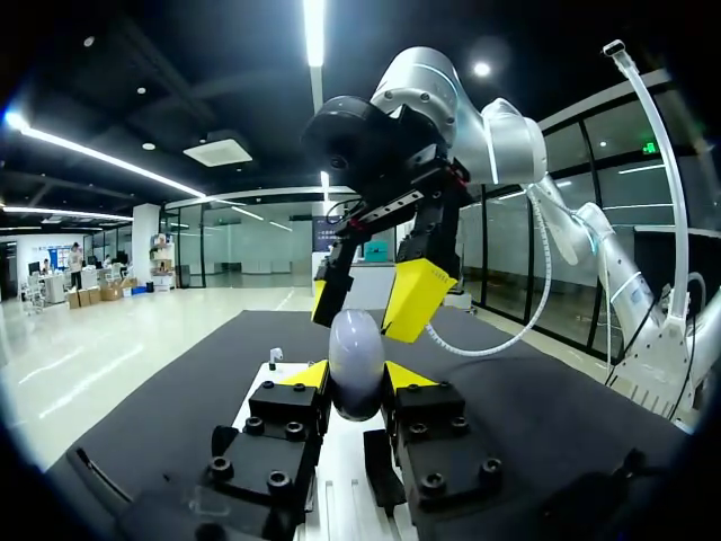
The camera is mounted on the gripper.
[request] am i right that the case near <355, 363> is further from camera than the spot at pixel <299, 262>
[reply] no
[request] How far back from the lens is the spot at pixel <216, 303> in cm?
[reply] 342.0
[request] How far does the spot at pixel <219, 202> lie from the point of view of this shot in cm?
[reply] 473.7
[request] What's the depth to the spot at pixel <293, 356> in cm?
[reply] 38.1
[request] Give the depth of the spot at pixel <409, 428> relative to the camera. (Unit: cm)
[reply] 6.9
